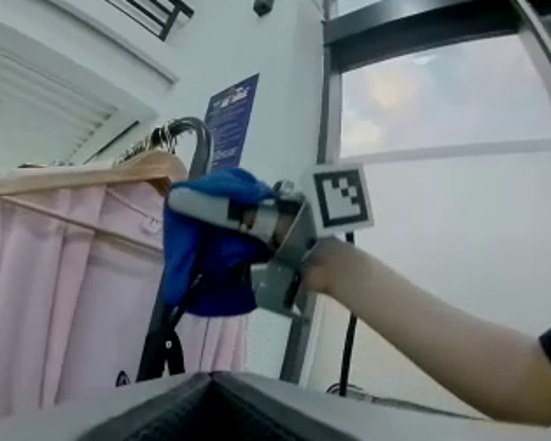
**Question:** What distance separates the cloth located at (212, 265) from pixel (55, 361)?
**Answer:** ~24.9 cm

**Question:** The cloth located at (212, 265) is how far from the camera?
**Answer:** ~25.2 cm

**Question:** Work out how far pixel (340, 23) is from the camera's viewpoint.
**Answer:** ~128.7 cm

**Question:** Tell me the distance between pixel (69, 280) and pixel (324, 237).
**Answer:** ~30.2 cm

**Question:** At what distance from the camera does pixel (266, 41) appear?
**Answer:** ~113.0 cm

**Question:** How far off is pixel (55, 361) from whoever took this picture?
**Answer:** ~22.8 cm

